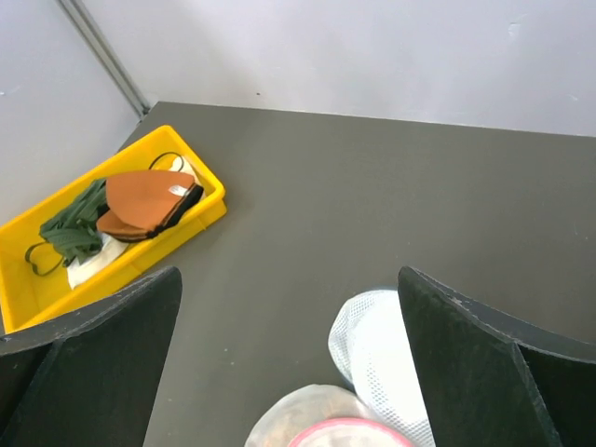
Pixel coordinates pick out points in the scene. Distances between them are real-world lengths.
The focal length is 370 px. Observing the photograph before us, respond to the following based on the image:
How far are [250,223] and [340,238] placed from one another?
0.15 metres

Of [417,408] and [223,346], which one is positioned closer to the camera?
[417,408]

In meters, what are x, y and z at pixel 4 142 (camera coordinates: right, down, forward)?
(-0.532, -0.153, 0.654)

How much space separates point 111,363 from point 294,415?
33.4cm

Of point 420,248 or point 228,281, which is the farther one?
point 228,281

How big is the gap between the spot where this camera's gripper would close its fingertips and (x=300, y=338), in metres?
0.35

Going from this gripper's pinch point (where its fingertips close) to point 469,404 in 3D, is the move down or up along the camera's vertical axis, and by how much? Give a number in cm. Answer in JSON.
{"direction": "down", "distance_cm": 2.4}

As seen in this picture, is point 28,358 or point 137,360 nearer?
point 28,358

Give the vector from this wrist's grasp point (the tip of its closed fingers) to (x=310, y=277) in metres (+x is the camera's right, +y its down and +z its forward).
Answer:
(0.022, 0.053, 0.379)

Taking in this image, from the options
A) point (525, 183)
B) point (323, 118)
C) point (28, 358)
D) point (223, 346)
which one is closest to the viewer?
point (28, 358)

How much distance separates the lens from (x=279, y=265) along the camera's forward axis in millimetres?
548

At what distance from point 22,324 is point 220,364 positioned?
0.31 metres

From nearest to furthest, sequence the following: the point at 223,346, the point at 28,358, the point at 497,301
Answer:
the point at 28,358
the point at 497,301
the point at 223,346

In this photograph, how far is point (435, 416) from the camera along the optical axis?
111 millimetres

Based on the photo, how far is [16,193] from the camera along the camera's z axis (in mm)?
687

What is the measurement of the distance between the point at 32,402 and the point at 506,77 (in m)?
0.65

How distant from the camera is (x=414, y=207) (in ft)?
1.83

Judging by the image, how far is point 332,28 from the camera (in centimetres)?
57.2

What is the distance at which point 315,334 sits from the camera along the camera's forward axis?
1.570ft

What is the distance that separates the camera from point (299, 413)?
1.240 feet

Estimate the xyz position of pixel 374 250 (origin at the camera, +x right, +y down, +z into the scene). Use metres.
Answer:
(0.111, 0.035, 0.529)

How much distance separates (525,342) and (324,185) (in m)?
0.55

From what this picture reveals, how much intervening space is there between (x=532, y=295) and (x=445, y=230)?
135mm

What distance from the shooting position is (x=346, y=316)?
435mm

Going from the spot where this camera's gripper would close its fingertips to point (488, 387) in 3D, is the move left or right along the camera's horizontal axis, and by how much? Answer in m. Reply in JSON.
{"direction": "right", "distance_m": 0.047}

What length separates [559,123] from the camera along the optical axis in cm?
56.5

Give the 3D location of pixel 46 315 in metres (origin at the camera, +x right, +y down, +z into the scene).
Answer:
(-0.359, 0.126, 0.514)
